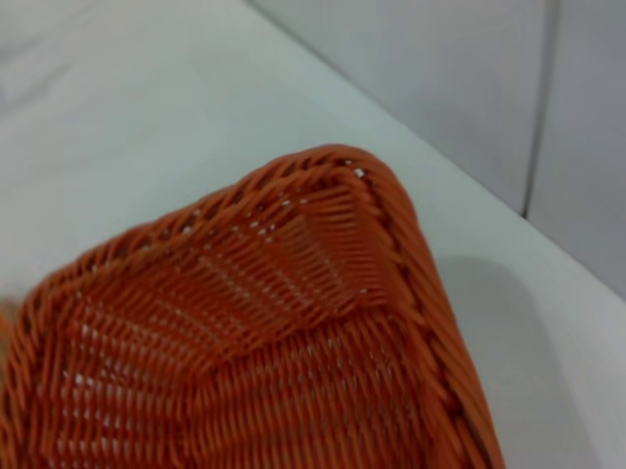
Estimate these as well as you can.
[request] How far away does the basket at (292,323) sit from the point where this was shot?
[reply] 34.5 centimetres
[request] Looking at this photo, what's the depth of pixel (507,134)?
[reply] 30.4 centimetres
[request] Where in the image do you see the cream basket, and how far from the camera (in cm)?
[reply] I can't answer that: there isn't a cream basket in the photo.
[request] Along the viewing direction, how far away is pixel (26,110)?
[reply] 49.6 centimetres
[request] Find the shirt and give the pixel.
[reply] I'd need a view that shows the shirt, and this one doesn't.
